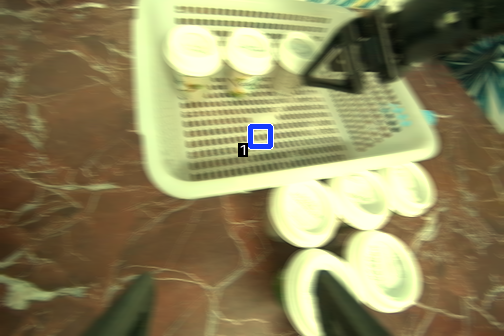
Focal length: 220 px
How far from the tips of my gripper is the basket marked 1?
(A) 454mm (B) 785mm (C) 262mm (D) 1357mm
C
